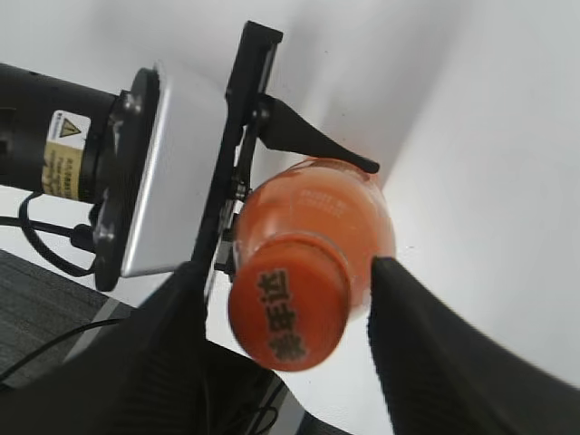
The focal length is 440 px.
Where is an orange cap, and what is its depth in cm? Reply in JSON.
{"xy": [288, 296], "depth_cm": 10.1}
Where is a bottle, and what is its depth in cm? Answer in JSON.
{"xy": [323, 217], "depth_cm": 13.5}
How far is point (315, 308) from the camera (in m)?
0.100
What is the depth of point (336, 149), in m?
0.231
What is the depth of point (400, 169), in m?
0.334
